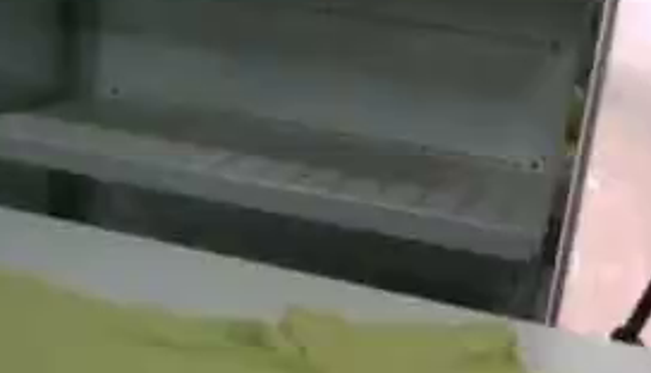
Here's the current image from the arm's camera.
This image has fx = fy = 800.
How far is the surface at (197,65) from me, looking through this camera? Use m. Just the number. 1.49
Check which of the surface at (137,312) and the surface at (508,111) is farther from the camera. surface at (508,111)
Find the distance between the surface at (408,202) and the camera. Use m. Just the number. 1.08
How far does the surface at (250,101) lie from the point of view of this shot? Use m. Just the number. 1.47
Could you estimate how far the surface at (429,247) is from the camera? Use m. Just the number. 1.35
